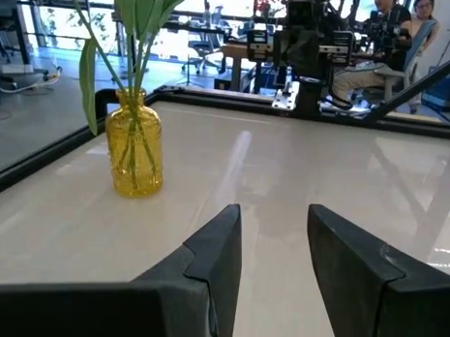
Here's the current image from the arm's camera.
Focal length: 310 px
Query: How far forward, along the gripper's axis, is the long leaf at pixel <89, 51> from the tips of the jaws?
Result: 26.9 centimeters
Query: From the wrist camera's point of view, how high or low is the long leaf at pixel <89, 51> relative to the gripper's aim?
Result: 5.6 centimeters up
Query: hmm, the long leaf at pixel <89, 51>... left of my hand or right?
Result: left
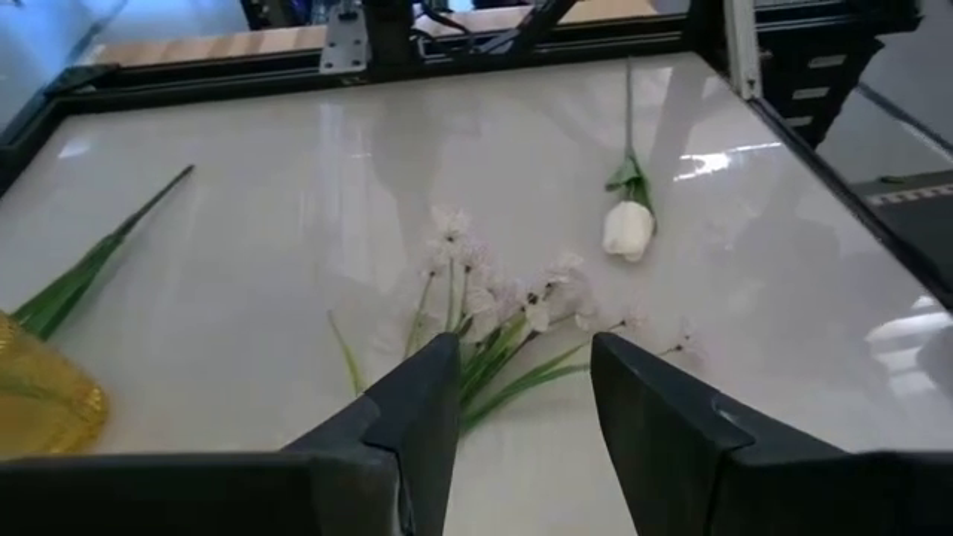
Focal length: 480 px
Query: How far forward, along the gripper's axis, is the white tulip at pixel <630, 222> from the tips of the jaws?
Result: 25.5 centimeters
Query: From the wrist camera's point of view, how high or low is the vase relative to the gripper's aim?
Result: 10.1 centimeters down
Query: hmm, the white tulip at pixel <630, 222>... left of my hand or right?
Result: right
